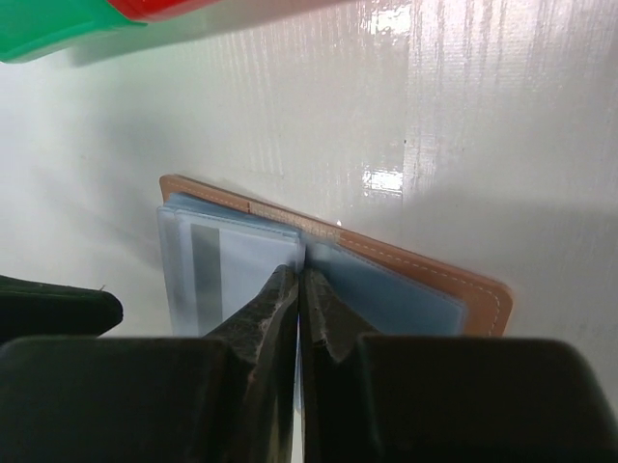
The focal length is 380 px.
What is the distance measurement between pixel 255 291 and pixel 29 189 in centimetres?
27.2

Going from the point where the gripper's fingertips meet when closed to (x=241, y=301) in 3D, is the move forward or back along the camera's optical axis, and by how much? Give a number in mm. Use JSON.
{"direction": "forward", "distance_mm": 25}

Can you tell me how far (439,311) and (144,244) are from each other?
0.588ft

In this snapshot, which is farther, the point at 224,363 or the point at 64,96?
the point at 64,96

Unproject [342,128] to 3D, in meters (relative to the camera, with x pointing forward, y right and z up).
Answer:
(0.125, 0.012, 0.033)

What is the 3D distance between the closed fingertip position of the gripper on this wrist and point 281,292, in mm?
41

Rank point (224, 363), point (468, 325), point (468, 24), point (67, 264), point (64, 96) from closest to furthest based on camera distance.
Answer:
1. point (224, 363)
2. point (468, 24)
3. point (468, 325)
4. point (64, 96)
5. point (67, 264)

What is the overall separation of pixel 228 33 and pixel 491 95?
0.096 m

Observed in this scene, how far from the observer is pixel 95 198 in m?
0.250

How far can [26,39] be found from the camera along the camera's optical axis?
0.158 m

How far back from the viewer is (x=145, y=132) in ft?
0.629

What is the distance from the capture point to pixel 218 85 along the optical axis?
0.151 meters

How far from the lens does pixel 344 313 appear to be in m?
0.094

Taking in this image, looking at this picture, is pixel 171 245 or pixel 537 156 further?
pixel 171 245

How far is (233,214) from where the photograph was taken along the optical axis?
0.541 ft

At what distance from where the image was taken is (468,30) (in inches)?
3.71

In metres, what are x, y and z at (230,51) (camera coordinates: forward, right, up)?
(0.142, -0.029, 0.067)

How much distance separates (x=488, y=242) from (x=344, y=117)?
59mm

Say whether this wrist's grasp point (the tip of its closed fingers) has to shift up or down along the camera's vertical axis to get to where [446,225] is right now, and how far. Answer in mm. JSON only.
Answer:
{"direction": "up", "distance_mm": 20}

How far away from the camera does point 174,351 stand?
0.032m

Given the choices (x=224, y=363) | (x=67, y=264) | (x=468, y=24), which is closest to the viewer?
(x=224, y=363)

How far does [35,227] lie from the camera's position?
347mm

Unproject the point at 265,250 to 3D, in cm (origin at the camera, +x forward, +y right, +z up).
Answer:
(15.5, -1.7, -0.9)

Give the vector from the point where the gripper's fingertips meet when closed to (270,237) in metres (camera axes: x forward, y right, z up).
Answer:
(0.002, -0.012, 0.015)

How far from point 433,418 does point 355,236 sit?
10.7 cm

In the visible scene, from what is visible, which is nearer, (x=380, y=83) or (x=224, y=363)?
(x=224, y=363)

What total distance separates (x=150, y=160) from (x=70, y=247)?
16.7 cm
